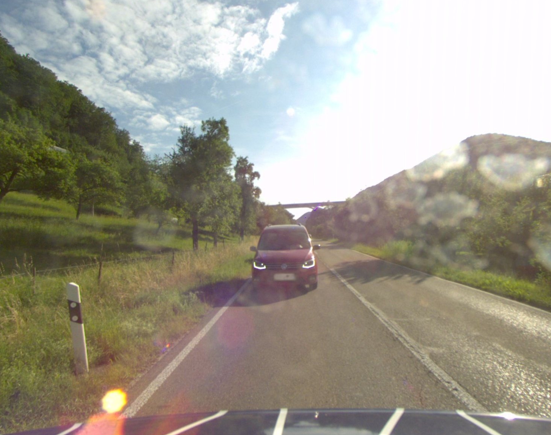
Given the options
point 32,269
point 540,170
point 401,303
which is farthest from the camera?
point 540,170

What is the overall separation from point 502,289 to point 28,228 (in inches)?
824

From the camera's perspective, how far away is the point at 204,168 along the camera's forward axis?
2013 cm

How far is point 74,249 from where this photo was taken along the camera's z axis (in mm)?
18058

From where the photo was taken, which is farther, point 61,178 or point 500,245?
point 61,178

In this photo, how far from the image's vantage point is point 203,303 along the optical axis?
8.05m

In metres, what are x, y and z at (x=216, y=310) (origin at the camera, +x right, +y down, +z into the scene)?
(-1.29, 2.09, 7.59)

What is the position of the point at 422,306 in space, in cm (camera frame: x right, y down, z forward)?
(308, 186, 697)

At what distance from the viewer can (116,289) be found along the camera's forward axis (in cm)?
930

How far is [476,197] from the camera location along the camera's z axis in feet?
58.5

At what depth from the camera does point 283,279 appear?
28.6 ft

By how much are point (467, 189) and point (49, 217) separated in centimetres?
2865

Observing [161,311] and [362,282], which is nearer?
[161,311]

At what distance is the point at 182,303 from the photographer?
7.54 m

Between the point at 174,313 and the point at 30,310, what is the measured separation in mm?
3035

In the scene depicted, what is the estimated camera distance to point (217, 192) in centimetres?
2045

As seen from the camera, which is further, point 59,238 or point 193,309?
point 59,238

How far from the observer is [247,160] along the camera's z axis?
39.5 m

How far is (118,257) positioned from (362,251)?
15.6m

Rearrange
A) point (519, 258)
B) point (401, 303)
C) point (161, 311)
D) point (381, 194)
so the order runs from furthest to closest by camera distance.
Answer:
point (381, 194)
point (519, 258)
point (401, 303)
point (161, 311)

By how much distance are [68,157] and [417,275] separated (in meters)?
23.7

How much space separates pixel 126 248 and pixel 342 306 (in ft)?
54.6

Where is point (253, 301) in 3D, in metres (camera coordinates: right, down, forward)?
(-0.52, 2.08, 8.37)
